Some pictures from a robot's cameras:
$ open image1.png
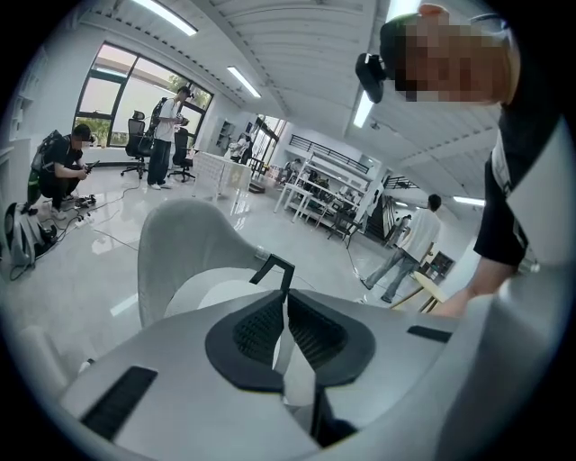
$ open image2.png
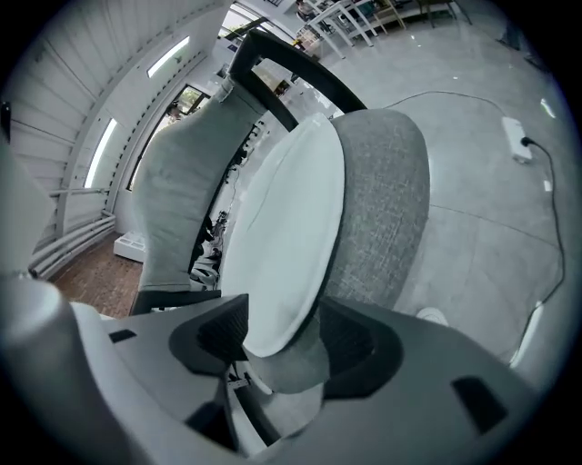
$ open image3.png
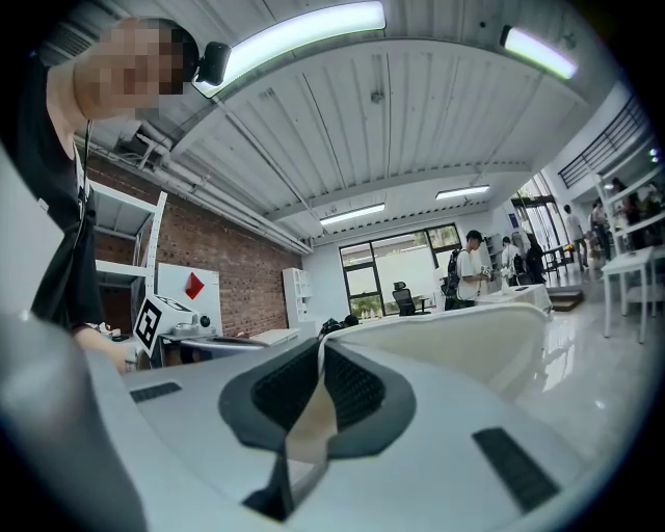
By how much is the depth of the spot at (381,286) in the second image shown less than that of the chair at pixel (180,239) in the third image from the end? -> 0.22 m
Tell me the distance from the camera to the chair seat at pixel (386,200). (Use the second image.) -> around 0.09 m
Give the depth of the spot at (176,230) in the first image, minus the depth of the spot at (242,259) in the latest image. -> -1.82 m
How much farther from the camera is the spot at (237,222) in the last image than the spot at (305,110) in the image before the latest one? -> 0.88 m
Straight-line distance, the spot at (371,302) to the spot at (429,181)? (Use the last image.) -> around 2.75 m
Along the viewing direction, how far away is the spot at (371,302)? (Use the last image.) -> around 3.59 m
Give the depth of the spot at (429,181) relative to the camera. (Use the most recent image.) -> around 1.90 m
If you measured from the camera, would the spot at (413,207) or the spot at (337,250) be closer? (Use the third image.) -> the spot at (413,207)
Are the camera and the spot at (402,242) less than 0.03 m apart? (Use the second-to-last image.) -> nope
